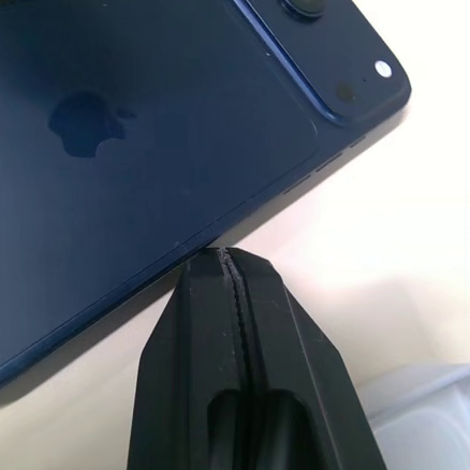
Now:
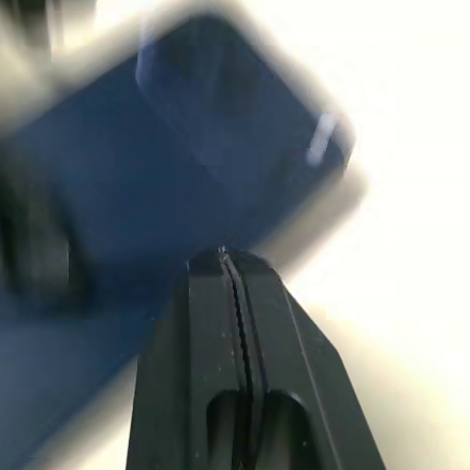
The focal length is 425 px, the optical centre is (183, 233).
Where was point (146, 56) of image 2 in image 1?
out of view
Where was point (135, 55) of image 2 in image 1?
out of view
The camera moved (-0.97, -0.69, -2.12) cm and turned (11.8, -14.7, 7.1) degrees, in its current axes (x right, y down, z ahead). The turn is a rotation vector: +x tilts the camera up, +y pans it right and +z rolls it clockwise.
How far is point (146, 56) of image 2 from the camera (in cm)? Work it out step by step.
Same point in image 1: out of view, so can't triangulate
Estimated depth: about 13.5 cm
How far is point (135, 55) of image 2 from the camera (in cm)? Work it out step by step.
Same point in image 1: out of view, so can't triangulate
Estimated depth: about 13.4 cm
